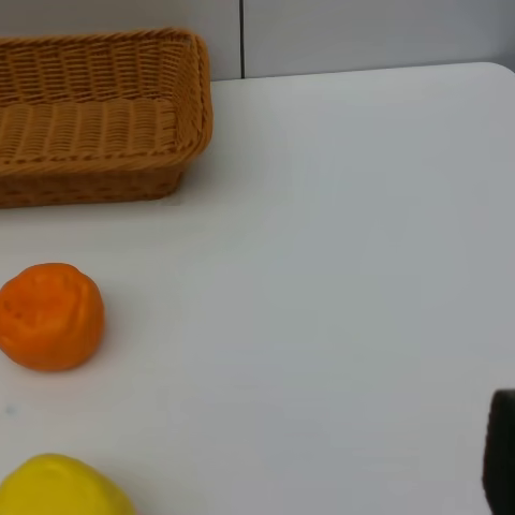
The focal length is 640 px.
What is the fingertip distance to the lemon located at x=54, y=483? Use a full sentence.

The gap from the gripper tips to the lemon located at x=54, y=483 is around 259 mm.

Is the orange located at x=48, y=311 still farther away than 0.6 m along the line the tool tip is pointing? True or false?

False.

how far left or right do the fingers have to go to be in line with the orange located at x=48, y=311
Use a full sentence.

Lining my fingers up with the orange located at x=48, y=311 takes a sideways move of 112 mm to the left.

